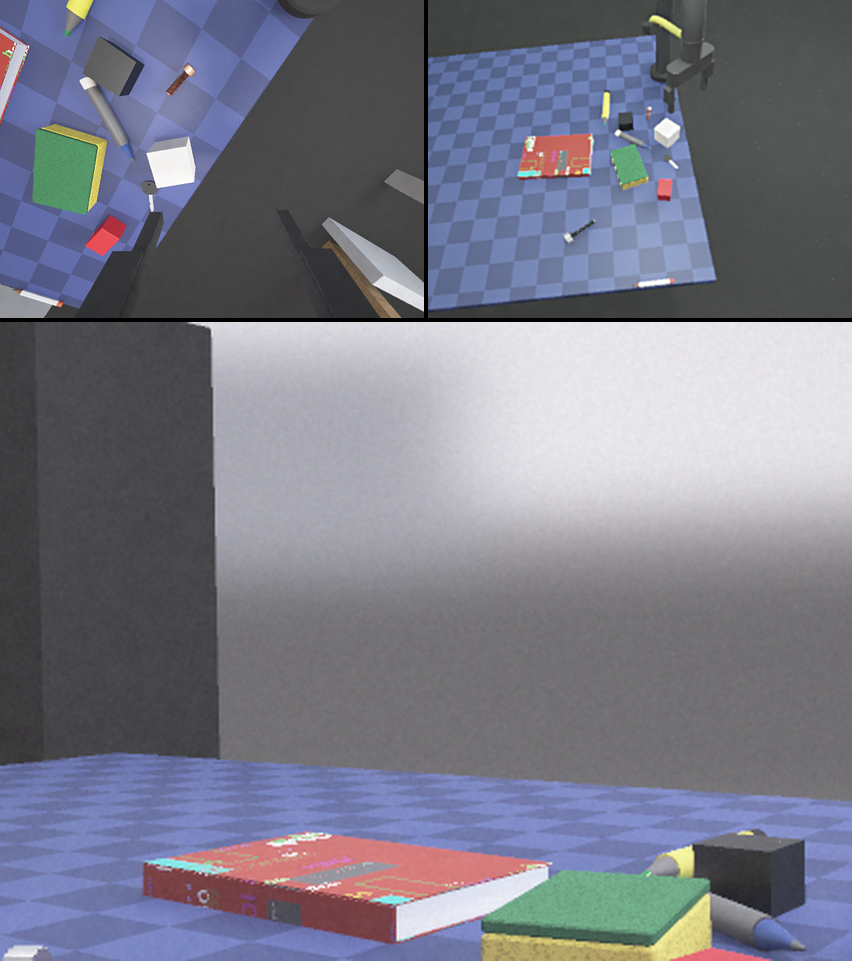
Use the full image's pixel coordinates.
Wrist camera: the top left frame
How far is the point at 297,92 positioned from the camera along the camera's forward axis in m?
1.079

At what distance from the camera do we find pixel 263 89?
27.0cm

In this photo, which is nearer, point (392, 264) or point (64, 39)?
point (64, 39)

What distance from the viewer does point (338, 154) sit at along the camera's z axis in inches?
48.16

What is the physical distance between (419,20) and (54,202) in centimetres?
162.3

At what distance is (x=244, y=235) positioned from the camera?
1.419m

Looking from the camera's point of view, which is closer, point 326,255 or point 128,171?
point 326,255

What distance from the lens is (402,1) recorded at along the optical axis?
950 millimetres

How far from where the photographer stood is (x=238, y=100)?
0.273 m

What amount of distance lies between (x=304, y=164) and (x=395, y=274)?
77.2cm

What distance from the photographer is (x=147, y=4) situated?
0.755ft

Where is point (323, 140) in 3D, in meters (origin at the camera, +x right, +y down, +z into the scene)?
(0.671, -0.113, 1.185)

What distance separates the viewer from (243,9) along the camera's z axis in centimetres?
23.6

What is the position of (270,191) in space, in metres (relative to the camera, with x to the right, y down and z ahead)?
(0.385, 0.211, 1.296)

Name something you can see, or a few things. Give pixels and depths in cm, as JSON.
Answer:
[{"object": "sponge", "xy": [67, 168], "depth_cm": 26.3}, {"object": "bolt", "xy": [181, 79], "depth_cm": 25.0}, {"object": "key", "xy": [150, 191], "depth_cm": 31.4}, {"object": "block", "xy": [113, 67], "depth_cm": 22.1}, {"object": "cube", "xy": [172, 162], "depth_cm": 24.9}, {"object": "marker", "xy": [106, 115], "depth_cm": 25.7}]

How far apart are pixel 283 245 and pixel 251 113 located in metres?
1.016

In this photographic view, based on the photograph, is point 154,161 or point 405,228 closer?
point 154,161

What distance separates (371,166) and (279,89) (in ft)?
2.629
